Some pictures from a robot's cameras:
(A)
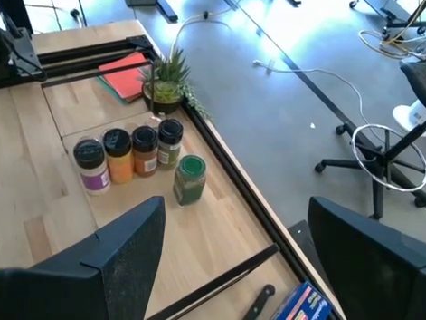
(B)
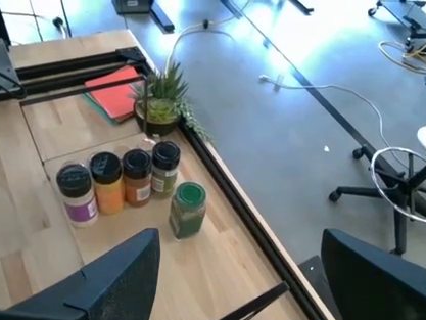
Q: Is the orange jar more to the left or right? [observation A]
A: left
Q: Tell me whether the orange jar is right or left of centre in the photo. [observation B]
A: left
